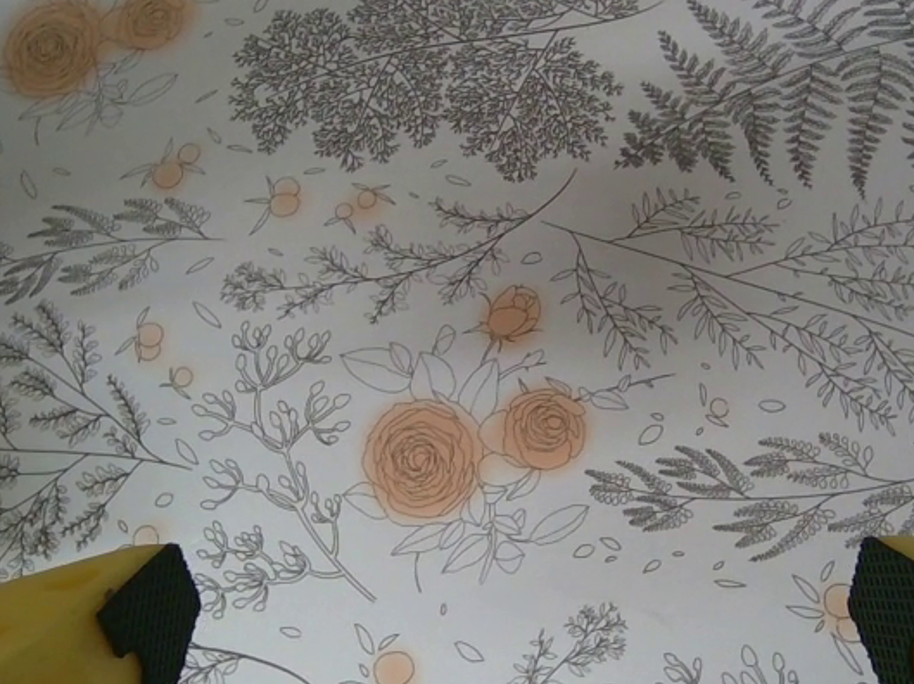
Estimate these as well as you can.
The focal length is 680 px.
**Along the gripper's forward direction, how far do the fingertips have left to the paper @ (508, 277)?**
~5.7 inches

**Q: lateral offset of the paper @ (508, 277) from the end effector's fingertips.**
left 0.1 inches

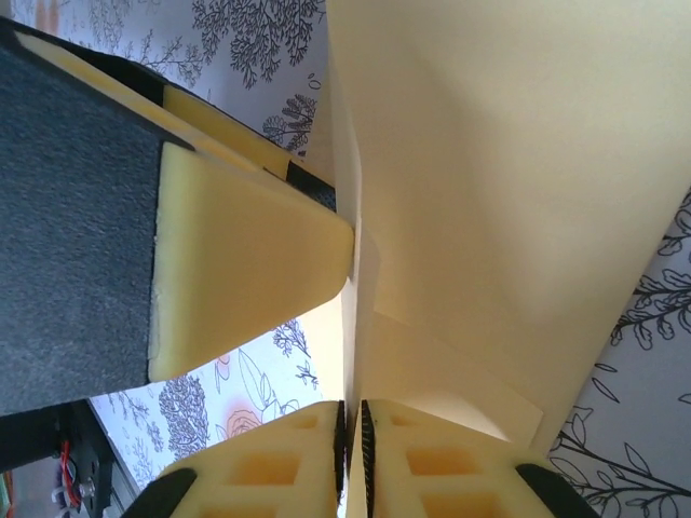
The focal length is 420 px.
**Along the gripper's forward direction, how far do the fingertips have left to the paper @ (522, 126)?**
~0.9 inches

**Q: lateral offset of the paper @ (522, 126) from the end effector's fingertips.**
right 1.4 inches

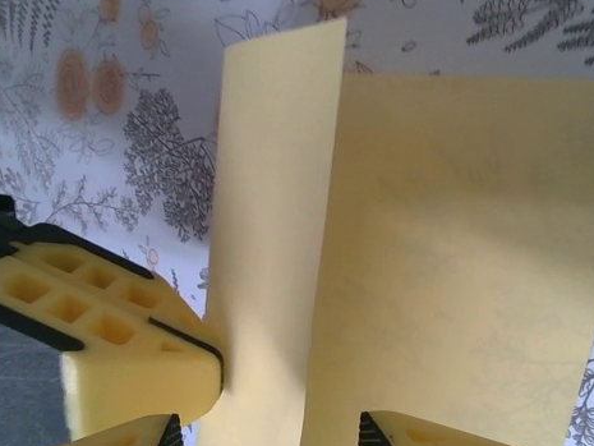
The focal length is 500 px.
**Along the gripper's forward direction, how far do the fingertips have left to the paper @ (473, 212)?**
~2.2 inches

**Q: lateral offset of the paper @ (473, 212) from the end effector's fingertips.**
right 2.2 inches

